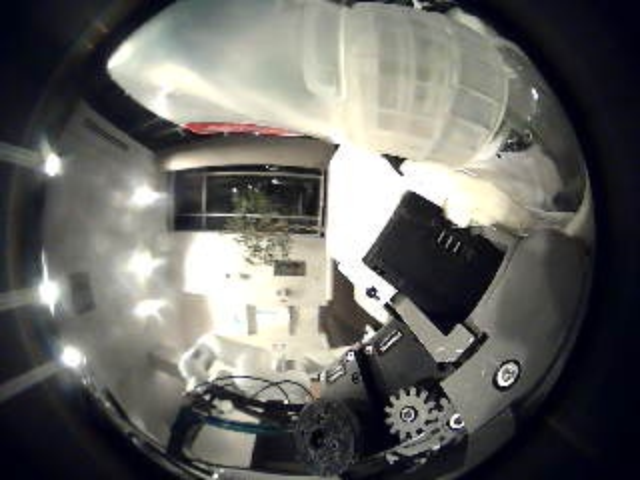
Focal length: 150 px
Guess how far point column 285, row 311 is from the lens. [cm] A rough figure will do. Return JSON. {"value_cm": 303}
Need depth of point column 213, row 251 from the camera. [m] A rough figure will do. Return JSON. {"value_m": 2.76}
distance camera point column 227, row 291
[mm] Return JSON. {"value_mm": 2767}
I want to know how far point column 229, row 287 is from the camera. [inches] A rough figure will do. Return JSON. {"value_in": 109}
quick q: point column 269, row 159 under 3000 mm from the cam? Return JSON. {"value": true}
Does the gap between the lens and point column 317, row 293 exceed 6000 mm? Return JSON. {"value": false}
